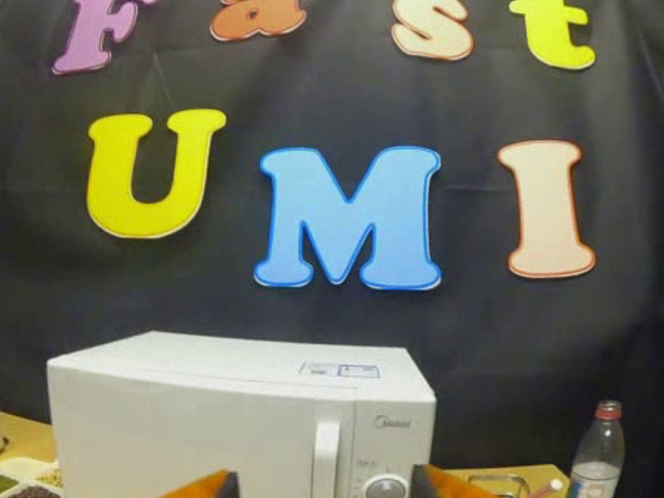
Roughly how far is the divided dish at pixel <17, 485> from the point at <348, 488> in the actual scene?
roughly 45.8 centimeters
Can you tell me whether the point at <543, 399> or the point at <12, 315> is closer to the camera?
the point at <543, 399>
